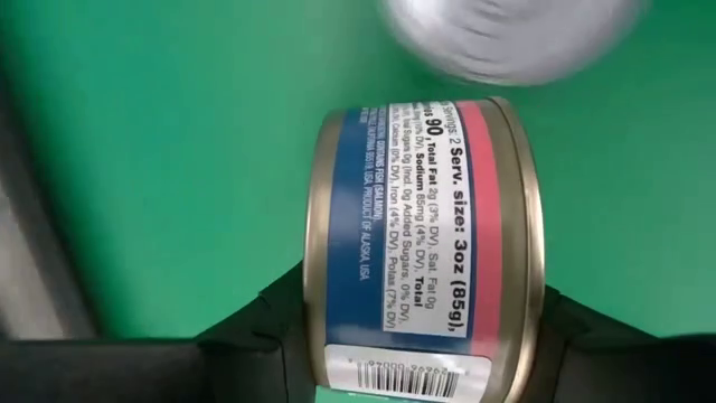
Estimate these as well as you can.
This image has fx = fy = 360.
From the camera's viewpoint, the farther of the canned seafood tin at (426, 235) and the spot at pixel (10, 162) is the spot at pixel (10, 162).
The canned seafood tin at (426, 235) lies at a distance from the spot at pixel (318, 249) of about 2 cm.
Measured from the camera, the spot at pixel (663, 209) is 17 cm away.
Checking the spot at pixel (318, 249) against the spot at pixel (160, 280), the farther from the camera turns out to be the spot at pixel (160, 280).
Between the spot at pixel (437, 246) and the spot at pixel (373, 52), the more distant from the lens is the spot at pixel (373, 52).
